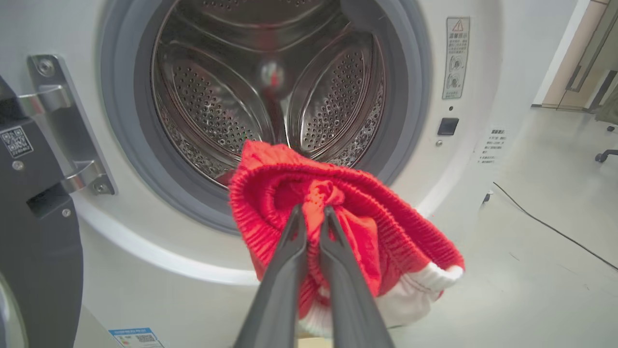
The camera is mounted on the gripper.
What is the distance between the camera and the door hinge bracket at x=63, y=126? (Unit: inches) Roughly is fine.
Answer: 8 inches.
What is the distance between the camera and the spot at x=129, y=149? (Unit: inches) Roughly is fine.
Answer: 9 inches.
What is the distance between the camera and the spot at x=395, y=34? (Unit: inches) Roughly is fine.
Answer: 8 inches.
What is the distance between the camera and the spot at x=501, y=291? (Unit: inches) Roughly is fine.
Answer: 23 inches.
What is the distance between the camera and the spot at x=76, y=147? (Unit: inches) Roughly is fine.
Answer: 8 inches.
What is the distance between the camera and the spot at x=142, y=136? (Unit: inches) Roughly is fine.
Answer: 9 inches.
